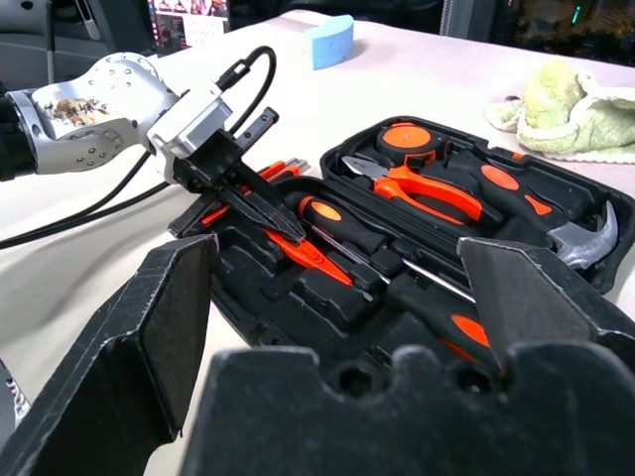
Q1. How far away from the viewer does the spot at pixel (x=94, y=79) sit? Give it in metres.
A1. It's about 0.279 m away.

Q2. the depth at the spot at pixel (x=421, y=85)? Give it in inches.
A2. It's 21.2 in away.

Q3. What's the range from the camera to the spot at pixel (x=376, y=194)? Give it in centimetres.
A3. I'd estimate 31.7 cm.

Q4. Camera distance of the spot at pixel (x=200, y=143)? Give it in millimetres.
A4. I'd estimate 255 mm.

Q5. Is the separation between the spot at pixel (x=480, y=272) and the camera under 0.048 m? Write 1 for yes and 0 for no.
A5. 0

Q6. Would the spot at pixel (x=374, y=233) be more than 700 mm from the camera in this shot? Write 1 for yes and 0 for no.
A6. 0

